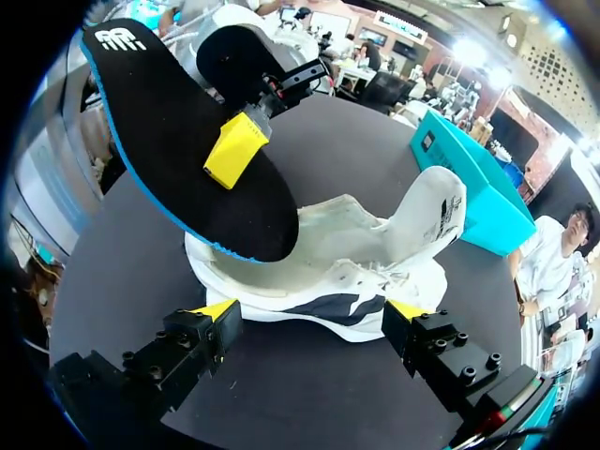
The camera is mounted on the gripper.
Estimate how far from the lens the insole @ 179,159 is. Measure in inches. 2.9 in
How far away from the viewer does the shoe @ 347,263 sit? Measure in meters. 0.118 m
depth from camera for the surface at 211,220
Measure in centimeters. 8.8 cm
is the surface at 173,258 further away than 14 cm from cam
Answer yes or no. yes
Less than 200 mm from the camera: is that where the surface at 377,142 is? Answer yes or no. no
